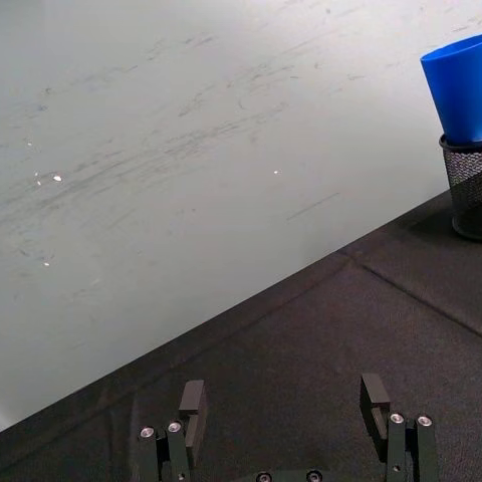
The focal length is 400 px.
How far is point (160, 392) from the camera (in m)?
0.363
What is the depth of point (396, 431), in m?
0.141
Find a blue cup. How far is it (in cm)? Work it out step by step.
Position in the image: (464, 85)
Endpoints: (459, 40), (459, 144)
Apparent span = 144 - 40 = 104 px
Physical span ≈ 9.5 cm
Depth = focal length · physical span / apparent span = 400 · 9.5 / 104 = 36.5 cm
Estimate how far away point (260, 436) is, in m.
0.280
